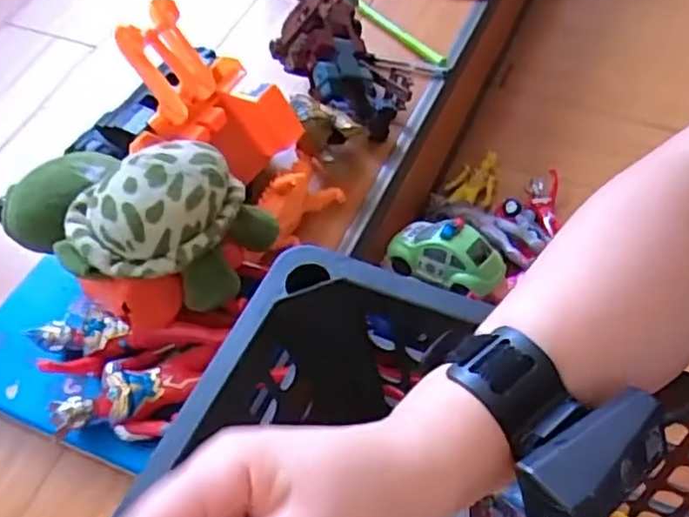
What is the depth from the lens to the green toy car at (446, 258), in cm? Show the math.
Edge pixels: (391, 239), (506, 280)
True span across the view ≈ 10.7 cm
Span in the image = √((506 - 391)² + (280 - 239)²) = 122 px
Focal length ≈ 680 px
Distance from the camera = focal length × true span / span in the image = 680 × 10.7 / 122 = 59.6 cm
